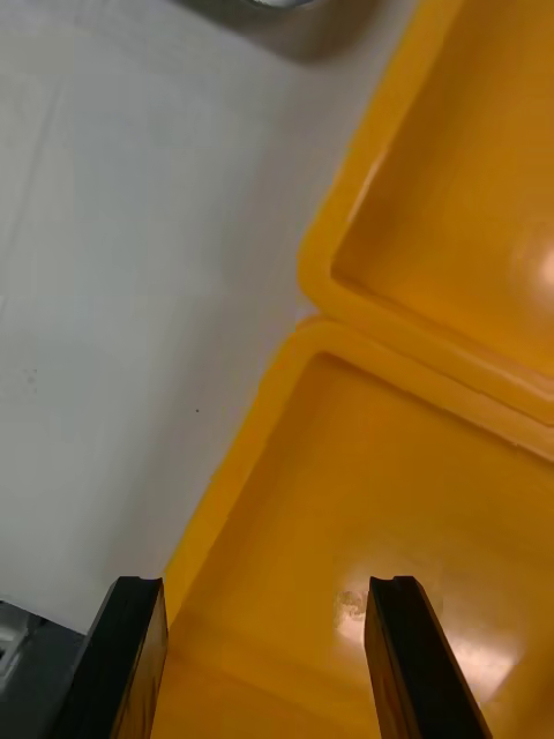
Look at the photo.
Estimate the distance from the camera to the point at (503,189). [cm] Digits only.
Answer: 25.4
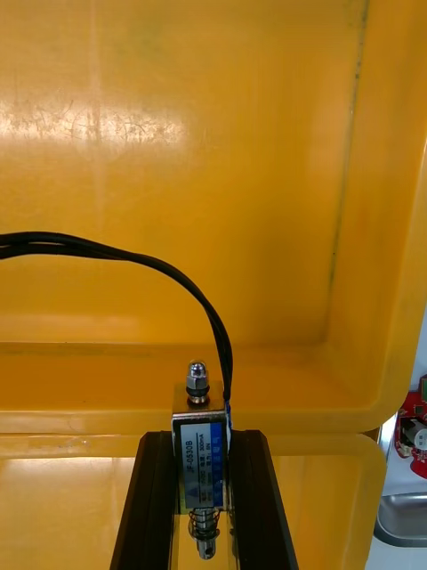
Estimate the distance from the camera to the point at (31,132). [cm] Digits only.
Answer: 20.1
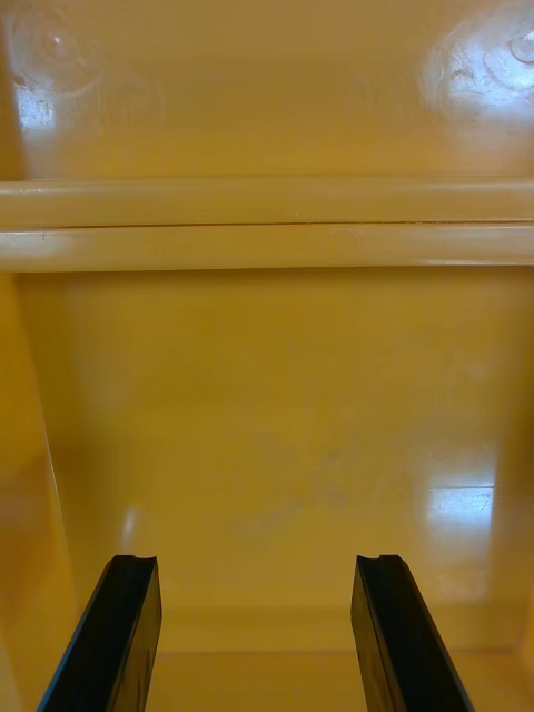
Estimate the distance from the camera to the point at (316,695). [cm] Digits only.
Answer: 27.8
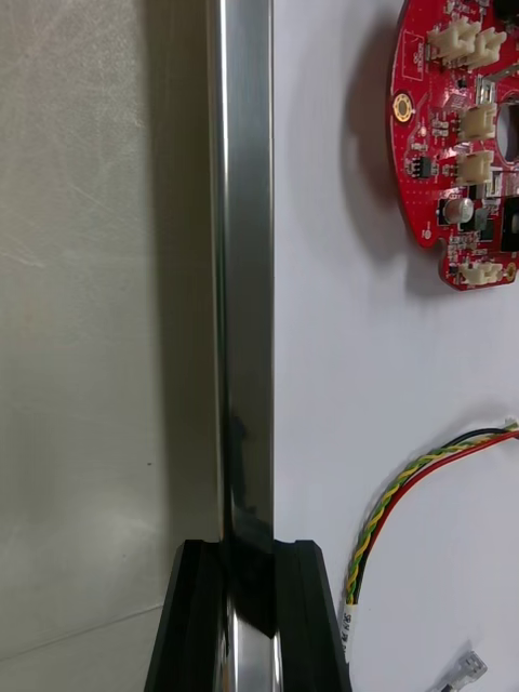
Estimate the distance from the camera to the point at (45,532). [cm] Digits only.
Answer: 10.0
